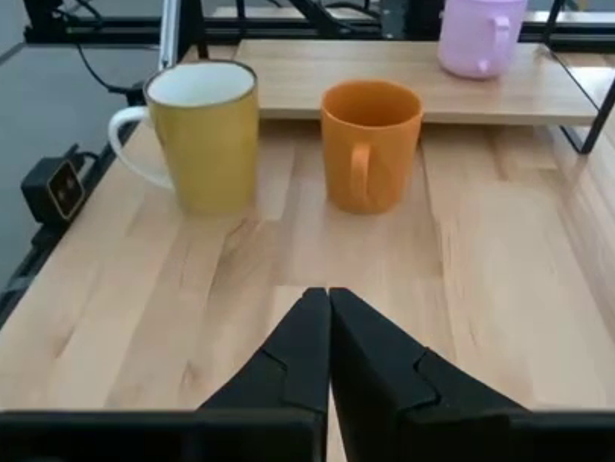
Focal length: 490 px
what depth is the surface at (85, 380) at 33.1 centimetres
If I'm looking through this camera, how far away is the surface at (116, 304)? 38.0 centimetres
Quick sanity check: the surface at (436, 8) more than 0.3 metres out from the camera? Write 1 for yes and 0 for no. 1
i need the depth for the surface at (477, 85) 56.1 centimetres
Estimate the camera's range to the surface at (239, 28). 75.8 centimetres
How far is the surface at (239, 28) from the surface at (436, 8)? 29.6 centimetres
